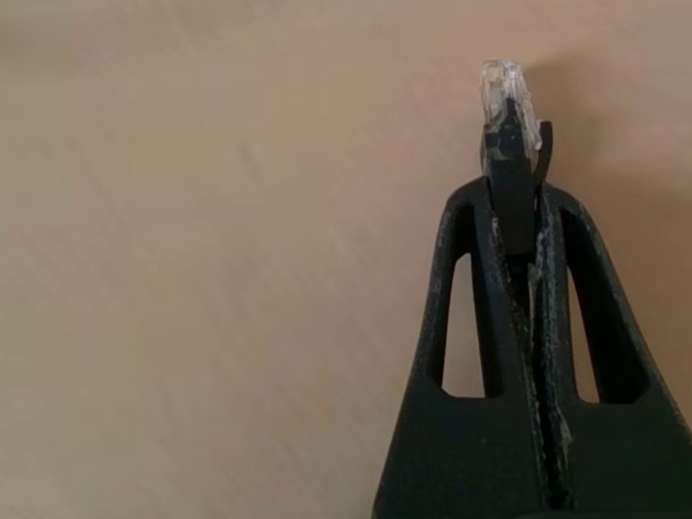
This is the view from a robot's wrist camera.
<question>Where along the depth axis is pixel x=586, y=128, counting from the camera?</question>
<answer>143 millimeters</answer>
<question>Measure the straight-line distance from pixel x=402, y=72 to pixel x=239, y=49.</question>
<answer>35 millimeters</answer>
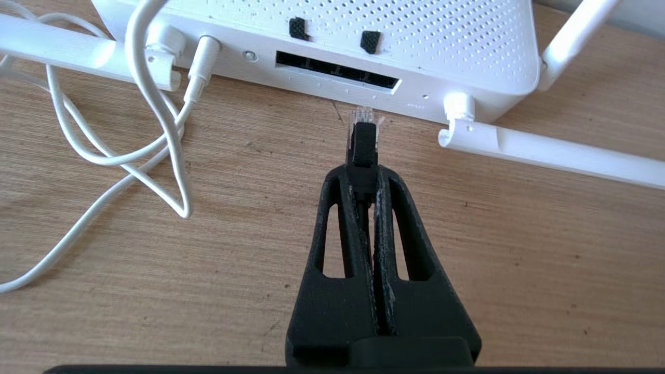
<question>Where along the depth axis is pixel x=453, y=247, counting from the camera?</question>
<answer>162 millimeters</answer>
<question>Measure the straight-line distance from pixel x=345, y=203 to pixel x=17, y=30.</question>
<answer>138 millimeters</answer>
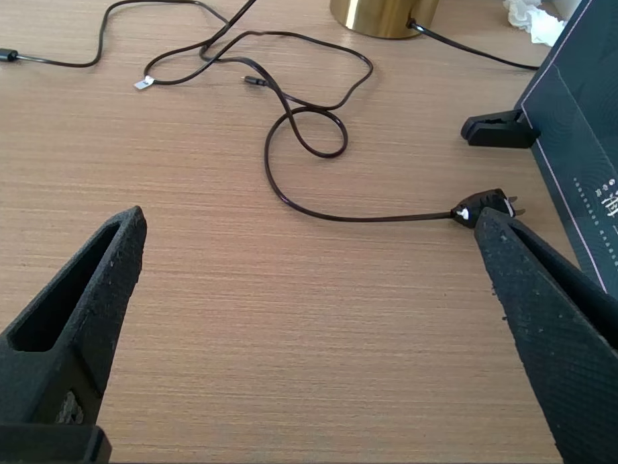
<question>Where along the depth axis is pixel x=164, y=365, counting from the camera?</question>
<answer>268 millimeters</answer>
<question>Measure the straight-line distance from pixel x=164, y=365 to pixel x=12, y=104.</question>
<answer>285 millimeters</answer>
